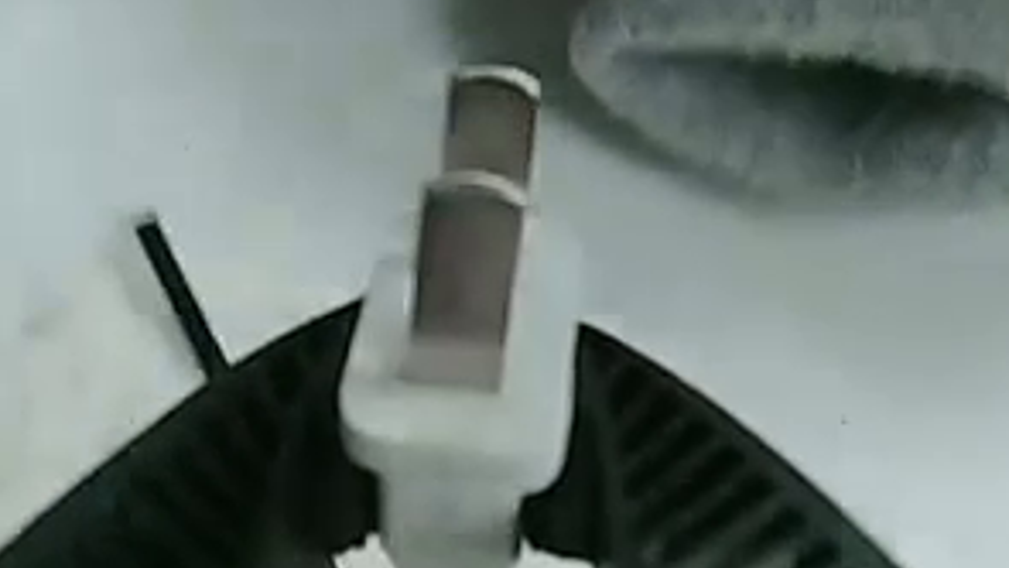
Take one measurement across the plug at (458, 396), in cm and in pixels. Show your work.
True span ≈ 1.8 cm
Edge pixels: (348, 369), (570, 424)
Span in pixels = sqrt((570 - 348)^2 + (424 - 369)^2) = 229 px
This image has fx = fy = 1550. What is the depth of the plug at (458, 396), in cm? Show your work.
Distance from the camera = focal length * true span / span in pixels = 1550 * 1.8 / 229 = 12.2 cm
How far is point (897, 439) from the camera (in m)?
0.38
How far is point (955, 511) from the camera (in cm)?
36.9
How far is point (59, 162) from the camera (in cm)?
34.7
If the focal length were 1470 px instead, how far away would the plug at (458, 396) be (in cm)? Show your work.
Distance from the camera = focal length * true span / span in pixels = 1470 * 1.8 / 229 = 11.6 cm
